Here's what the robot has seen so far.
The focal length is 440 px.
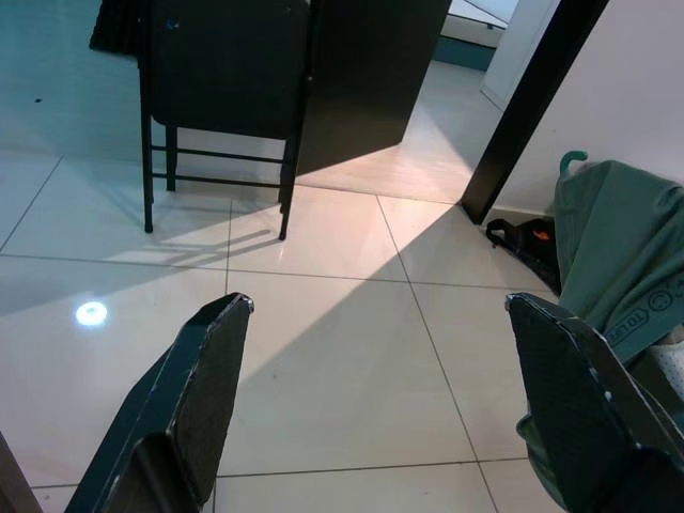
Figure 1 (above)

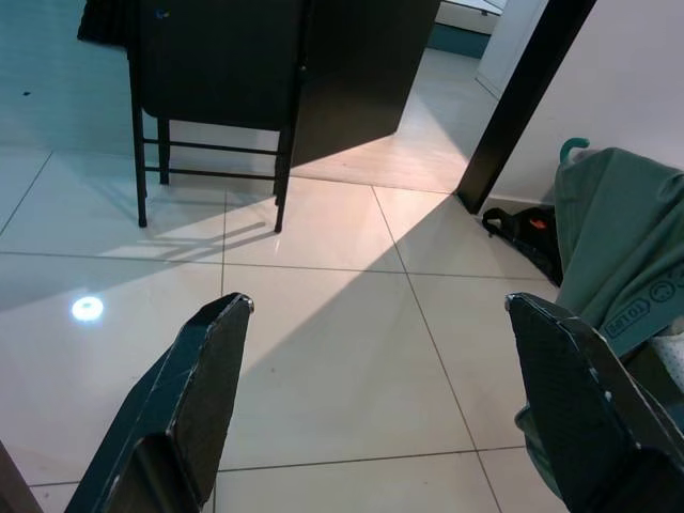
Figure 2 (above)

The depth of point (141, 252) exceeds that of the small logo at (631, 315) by 31.1 in.
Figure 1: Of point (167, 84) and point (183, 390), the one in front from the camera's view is point (183, 390).
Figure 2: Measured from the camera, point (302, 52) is 40.1 in away.
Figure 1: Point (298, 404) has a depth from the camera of 35.7 in.
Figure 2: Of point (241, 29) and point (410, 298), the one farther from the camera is point (410, 298).
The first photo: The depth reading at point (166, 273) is 42.3 in.
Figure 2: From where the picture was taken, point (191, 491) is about 2.9 in away.
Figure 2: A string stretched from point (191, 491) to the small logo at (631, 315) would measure 12.3 in.
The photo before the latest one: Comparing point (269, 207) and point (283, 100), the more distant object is point (269, 207).
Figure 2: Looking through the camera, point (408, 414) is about 36.9 in away.
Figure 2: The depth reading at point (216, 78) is 38.9 in.
